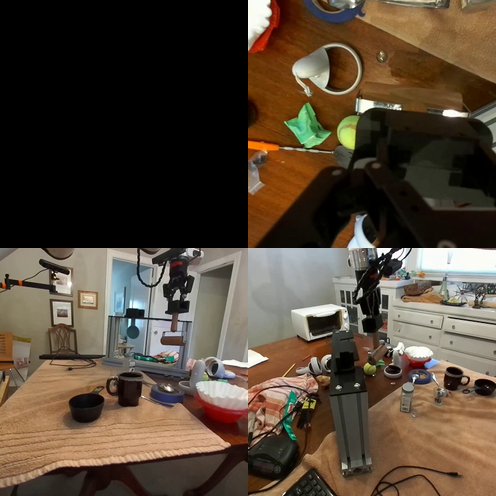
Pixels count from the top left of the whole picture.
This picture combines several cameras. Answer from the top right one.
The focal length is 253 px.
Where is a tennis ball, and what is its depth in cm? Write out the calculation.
Pixel: (348, 132)
Edge pixels: (344, 146), (349, 115)
Size in the image = √((349 − 344)² + (146 − 115)²) = 31 px
True size ≈ 5.6 cm
Depth = focal length × true size / size in the image = 253 × 5.6 / 31 = 45.7 cm
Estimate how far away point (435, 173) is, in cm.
15.4
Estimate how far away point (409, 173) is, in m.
0.16
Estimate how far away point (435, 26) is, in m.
0.43
